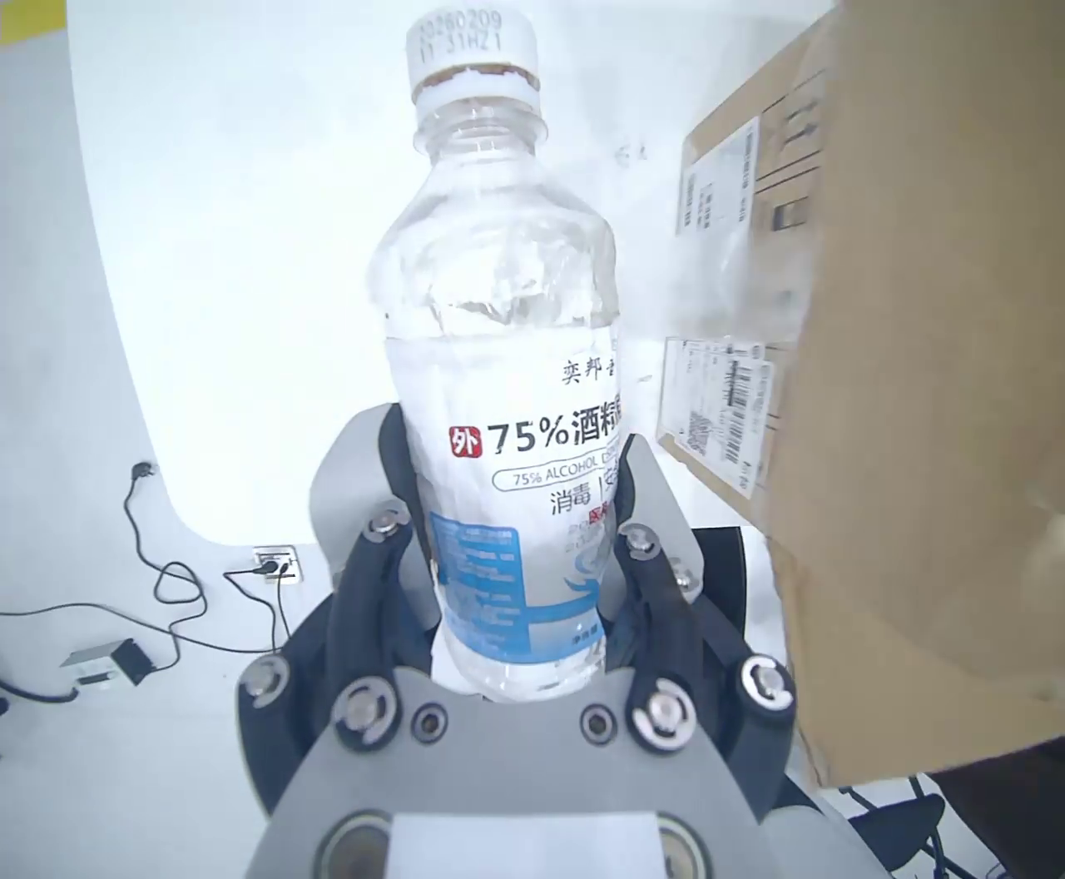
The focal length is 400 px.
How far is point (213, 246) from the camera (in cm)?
28.6
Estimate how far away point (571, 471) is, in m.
0.103
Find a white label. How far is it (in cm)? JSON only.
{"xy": [719, 383], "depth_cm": 23.9}
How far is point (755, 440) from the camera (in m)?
0.203
